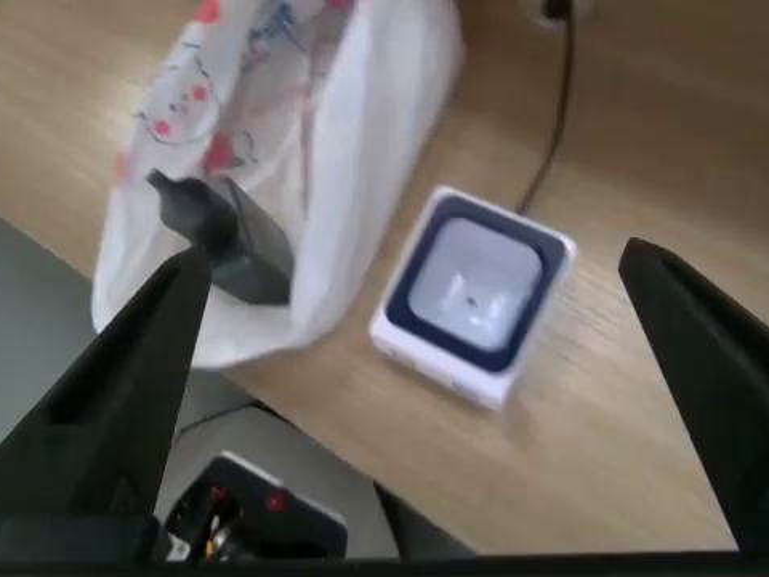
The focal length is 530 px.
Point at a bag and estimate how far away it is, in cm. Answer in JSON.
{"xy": [297, 96], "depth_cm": 42.7}
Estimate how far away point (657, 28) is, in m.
0.393
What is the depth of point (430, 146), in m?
0.404
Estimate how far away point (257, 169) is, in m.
0.413
